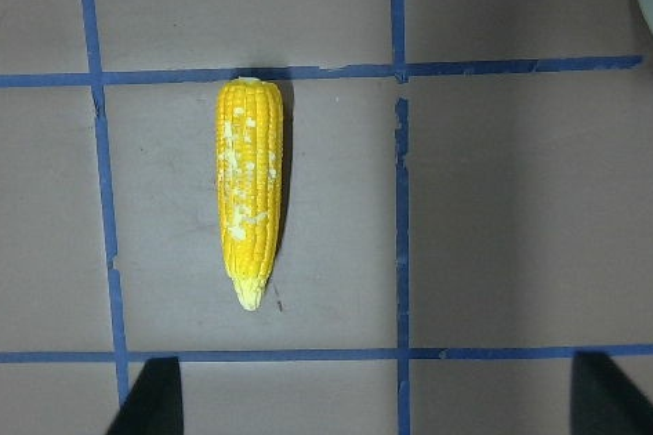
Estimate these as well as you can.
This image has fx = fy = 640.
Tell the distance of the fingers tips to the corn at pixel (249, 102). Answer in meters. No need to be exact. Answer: 0.31 meters
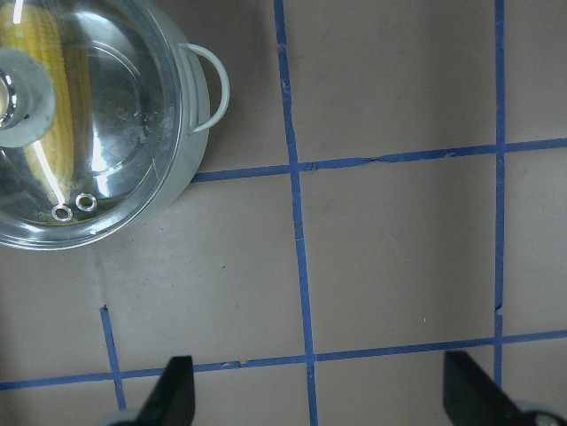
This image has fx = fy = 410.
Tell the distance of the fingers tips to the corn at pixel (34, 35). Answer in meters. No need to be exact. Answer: 0.37 meters
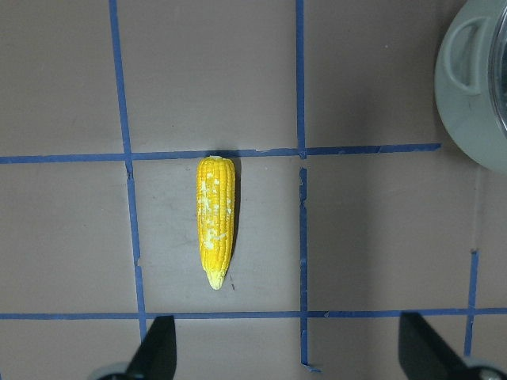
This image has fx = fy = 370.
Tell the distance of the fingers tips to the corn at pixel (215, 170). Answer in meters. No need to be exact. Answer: 0.31 meters
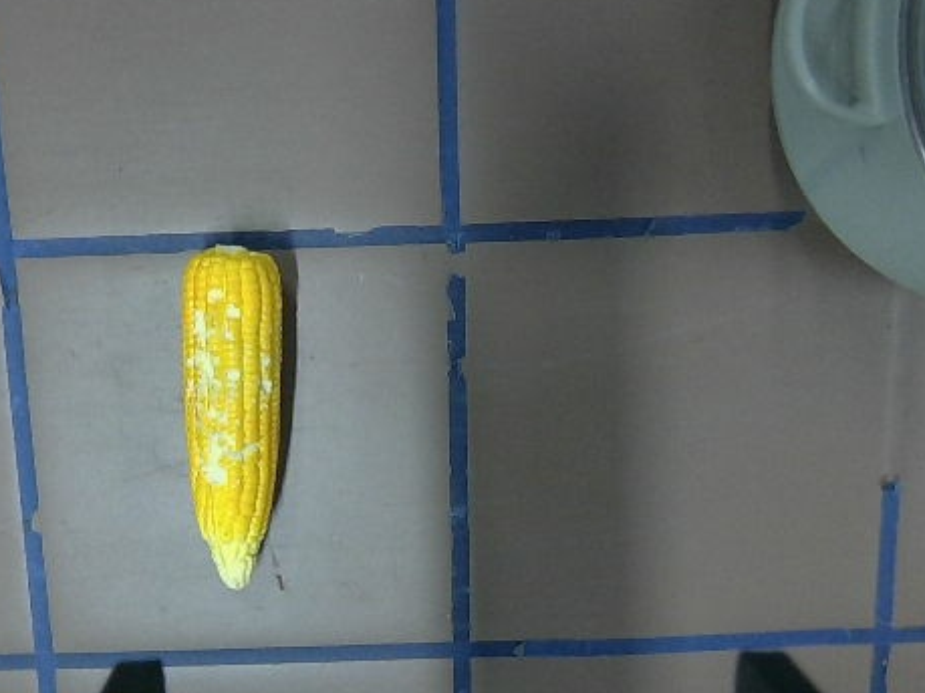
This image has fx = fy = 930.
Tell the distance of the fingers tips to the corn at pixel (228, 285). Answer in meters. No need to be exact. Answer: 0.31 meters
